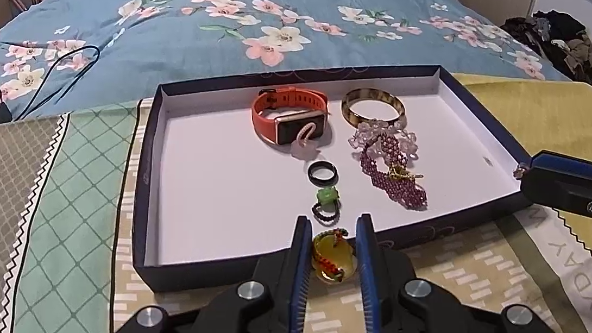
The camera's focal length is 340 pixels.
Which half of the photo would you search to find the part of the patterned cloth at pixel x=74, y=269, left or right? left
If this photo were flipped top-to-bottom, on which side of centre would the patterned cloth at pixel x=74, y=269 be: right or left? left
